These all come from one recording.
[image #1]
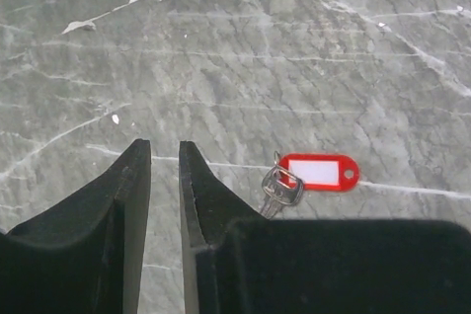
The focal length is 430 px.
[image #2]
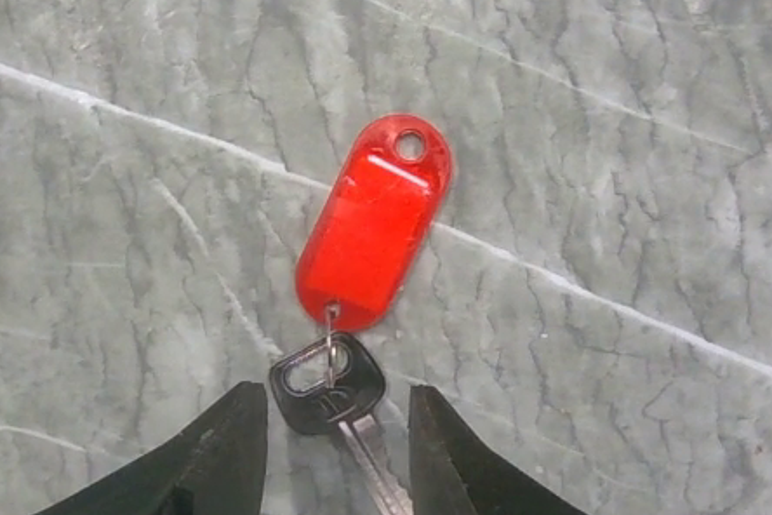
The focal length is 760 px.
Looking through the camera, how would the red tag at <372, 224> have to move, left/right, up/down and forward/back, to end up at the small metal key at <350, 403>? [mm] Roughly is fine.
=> 5mm left / 39mm down / 8mm forward.
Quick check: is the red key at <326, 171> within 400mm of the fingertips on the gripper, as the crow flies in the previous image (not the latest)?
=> Yep.
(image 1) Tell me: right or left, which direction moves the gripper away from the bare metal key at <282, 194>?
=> Left.
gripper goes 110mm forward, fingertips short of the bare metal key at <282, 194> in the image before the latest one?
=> Nope.
